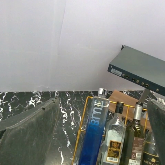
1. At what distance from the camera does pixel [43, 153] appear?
11.9 cm
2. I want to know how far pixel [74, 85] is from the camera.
92.6 cm
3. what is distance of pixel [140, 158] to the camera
50.4 cm
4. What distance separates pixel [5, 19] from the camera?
66.2 cm
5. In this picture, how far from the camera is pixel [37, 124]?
10.8 cm
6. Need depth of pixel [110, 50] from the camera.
86.1 cm
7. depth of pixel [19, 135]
8.8 cm
